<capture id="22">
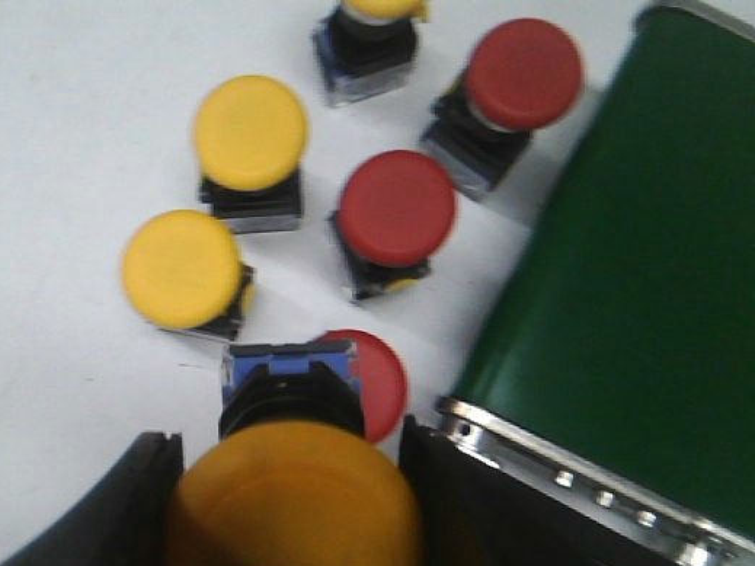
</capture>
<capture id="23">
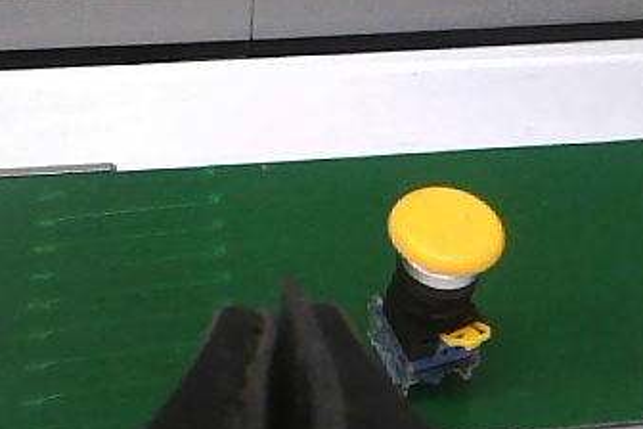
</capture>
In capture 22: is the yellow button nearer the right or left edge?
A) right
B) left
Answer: B
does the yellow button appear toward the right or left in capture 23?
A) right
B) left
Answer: A
